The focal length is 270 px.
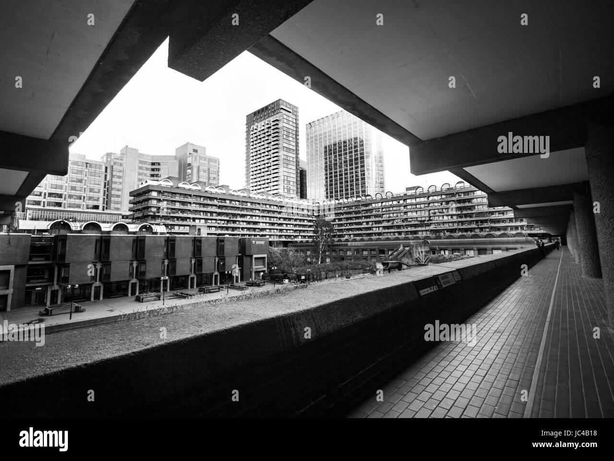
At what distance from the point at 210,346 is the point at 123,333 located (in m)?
0.66

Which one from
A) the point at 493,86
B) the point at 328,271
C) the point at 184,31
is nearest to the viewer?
the point at 184,31

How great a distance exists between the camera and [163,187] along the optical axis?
249ft

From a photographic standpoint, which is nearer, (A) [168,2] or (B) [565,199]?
(A) [168,2]

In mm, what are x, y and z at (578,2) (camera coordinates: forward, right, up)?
(3419, 3395, 2852)

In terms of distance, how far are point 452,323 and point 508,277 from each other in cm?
870

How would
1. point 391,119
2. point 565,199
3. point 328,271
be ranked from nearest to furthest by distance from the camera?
point 391,119 < point 565,199 < point 328,271

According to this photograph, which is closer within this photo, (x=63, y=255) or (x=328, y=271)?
(x=63, y=255)

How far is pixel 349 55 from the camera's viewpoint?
4.45m

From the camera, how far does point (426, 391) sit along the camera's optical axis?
3392 millimetres

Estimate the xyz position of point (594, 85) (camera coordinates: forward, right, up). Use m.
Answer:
(5.20, 5.48, 2.75)

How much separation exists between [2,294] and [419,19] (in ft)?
143

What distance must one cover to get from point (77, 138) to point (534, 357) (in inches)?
425

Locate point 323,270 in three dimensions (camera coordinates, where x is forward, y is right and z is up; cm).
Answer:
(6382, 382, -943)

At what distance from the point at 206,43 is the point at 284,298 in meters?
2.91

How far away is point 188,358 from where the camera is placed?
1.90m

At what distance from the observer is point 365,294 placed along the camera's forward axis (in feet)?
11.9

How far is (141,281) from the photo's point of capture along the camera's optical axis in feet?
134

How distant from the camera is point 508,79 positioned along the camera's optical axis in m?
5.03

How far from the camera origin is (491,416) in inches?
114

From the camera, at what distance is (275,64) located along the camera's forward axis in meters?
4.52
